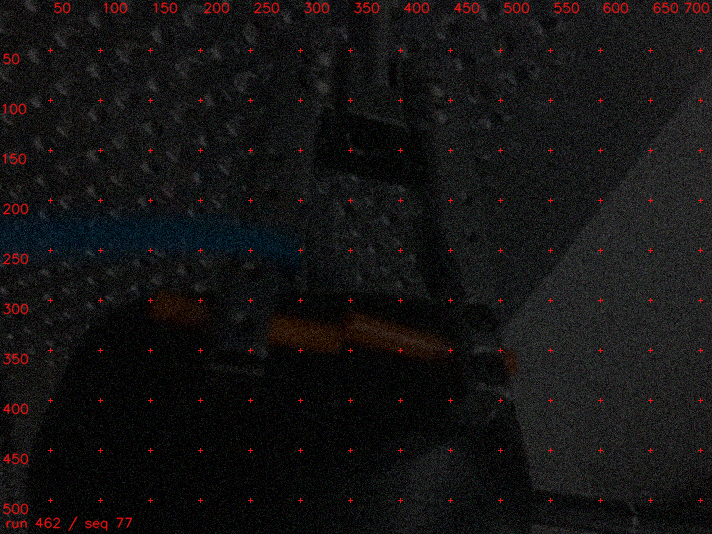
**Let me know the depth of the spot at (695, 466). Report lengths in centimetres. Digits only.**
201.4

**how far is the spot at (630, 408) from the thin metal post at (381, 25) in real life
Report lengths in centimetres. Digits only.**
185.0

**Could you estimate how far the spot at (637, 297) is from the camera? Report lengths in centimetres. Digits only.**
146.4

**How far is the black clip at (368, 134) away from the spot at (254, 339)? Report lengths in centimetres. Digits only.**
4.8

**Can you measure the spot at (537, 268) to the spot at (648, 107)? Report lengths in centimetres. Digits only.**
9.1

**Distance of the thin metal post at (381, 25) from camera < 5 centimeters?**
No.

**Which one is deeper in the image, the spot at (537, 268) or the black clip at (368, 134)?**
spot at (537, 268)

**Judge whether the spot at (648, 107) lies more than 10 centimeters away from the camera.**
Yes.

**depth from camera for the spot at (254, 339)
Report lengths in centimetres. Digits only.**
6.8

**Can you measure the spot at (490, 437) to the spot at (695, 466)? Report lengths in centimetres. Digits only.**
224.0

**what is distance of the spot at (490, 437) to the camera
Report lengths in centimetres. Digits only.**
8.3

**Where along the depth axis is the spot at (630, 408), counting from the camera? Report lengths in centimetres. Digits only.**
177.8

